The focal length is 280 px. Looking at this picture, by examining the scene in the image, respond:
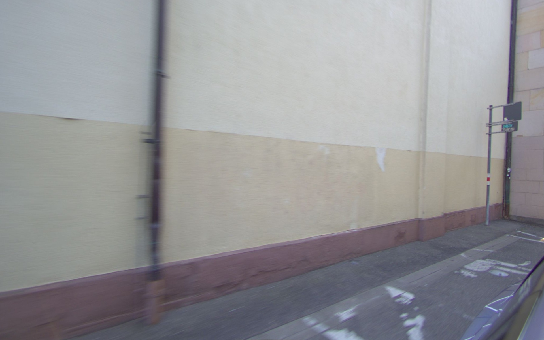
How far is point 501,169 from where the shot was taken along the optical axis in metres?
8.36

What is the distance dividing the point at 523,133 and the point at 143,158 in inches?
415

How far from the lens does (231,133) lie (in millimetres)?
3198

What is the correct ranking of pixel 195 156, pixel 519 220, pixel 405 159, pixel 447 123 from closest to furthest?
pixel 195 156 → pixel 405 159 → pixel 447 123 → pixel 519 220

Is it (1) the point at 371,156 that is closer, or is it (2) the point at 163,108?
(2) the point at 163,108

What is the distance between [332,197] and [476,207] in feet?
17.5

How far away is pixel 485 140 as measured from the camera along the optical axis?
7597 millimetres

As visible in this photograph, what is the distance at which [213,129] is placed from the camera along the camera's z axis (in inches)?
122

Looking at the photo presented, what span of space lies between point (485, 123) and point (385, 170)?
4760mm

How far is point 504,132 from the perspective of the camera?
8.40 meters

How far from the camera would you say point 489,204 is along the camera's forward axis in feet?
25.2

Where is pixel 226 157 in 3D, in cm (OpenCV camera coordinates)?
(-47, -9, 318)

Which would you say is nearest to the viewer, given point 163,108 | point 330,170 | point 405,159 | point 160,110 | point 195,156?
point 160,110

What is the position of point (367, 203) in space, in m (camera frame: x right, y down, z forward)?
(1.64, 0.58, 4.64)

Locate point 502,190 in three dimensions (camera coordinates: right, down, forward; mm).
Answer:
(7007, 698, 8433)

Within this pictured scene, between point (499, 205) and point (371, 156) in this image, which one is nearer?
point (371, 156)

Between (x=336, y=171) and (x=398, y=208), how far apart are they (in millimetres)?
1810

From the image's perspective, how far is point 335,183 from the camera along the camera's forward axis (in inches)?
165

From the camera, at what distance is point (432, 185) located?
225 inches

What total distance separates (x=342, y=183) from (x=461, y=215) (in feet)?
14.1

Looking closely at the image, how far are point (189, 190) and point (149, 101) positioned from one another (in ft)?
3.04

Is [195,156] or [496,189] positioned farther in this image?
[496,189]

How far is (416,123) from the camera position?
553 cm
